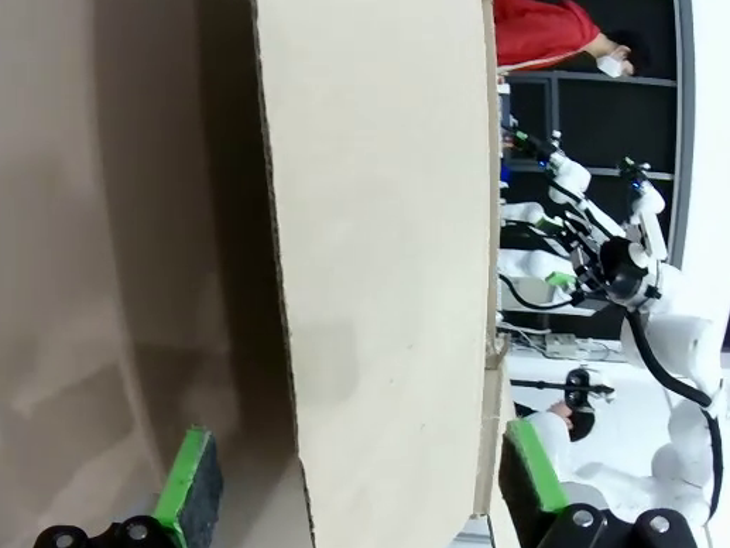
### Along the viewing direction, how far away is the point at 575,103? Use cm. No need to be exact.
380 cm

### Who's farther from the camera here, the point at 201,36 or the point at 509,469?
the point at 201,36

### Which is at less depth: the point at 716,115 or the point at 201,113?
the point at 201,113

